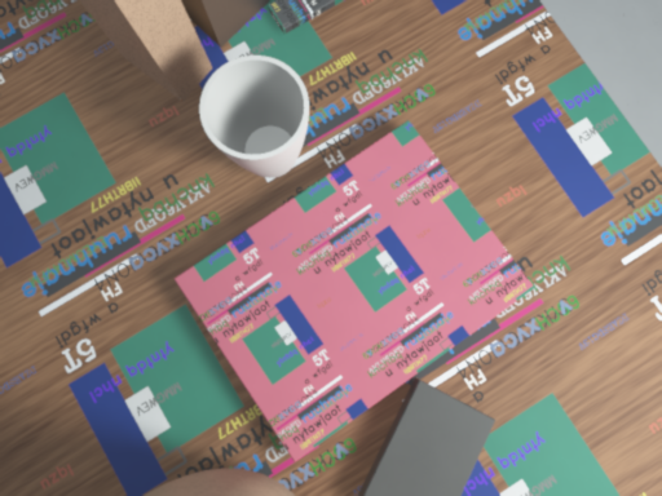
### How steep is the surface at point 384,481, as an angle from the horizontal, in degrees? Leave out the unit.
0

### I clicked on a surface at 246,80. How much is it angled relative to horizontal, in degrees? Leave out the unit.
84

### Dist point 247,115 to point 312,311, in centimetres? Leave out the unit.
15

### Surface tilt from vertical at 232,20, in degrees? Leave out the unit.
0

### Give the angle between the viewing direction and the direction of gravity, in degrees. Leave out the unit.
8

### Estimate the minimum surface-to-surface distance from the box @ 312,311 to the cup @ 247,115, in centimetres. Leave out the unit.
2

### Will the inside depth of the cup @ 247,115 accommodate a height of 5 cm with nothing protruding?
yes

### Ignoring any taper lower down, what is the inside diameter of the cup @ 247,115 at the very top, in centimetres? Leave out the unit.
6

